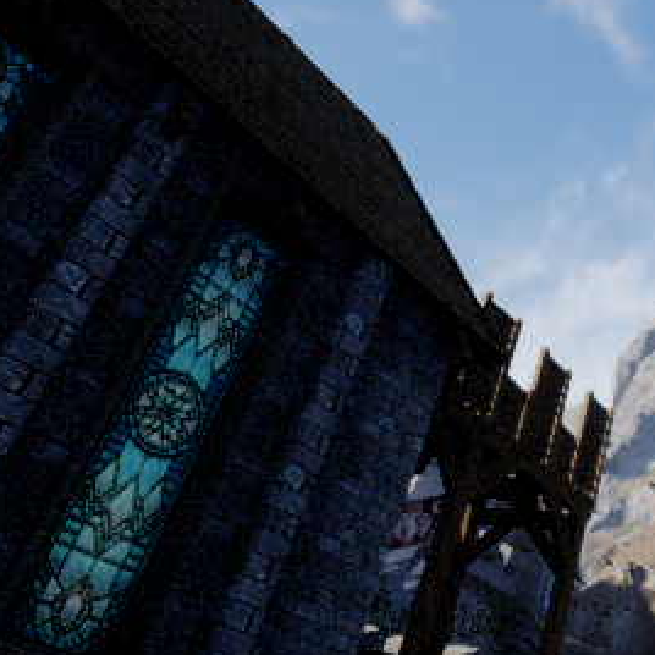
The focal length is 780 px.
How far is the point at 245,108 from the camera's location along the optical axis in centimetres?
892

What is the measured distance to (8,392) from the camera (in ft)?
22.7

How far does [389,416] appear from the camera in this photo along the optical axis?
10.2 metres

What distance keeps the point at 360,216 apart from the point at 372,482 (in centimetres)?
333

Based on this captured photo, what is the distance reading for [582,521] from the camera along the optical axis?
15976 mm

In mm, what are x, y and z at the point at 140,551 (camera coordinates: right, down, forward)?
(-1712, 2148, 7961)

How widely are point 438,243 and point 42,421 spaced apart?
6.42 m

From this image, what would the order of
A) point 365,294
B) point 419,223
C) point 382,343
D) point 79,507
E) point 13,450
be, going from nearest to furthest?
point 13,450, point 79,507, point 365,294, point 382,343, point 419,223

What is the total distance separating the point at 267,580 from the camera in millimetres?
8254

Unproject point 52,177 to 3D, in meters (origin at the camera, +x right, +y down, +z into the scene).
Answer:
(-2.39, -1.36, 7.55)

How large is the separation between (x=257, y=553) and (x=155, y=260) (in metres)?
3.12

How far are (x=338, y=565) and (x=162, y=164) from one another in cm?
494

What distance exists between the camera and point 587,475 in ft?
53.4

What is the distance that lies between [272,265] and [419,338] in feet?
8.19

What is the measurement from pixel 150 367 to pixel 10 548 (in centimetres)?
204

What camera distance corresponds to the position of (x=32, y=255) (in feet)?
24.2

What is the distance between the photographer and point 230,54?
951 cm

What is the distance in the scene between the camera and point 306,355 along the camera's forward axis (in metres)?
9.15

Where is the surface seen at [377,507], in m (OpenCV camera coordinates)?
(0.70, 2.25, 9.88)

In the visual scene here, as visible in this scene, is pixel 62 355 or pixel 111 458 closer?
pixel 62 355

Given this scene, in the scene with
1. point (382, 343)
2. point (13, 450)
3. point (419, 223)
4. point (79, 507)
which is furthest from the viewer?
point (419, 223)

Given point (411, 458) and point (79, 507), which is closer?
point (79, 507)

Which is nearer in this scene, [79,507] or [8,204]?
[8,204]
